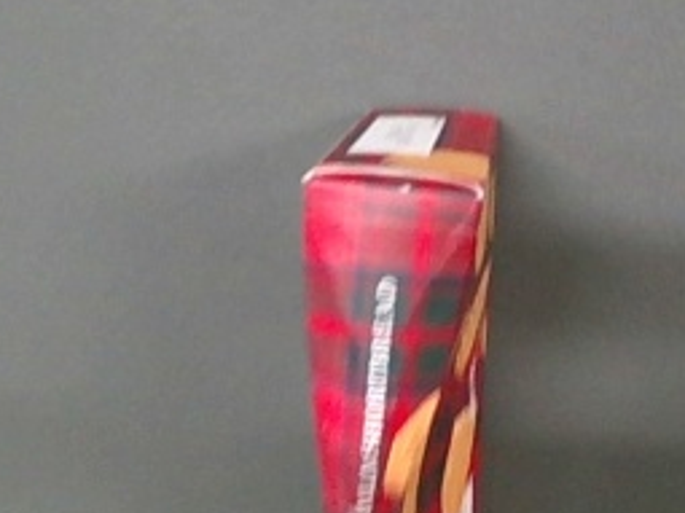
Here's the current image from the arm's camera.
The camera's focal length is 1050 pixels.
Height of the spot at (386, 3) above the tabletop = 0 inches.
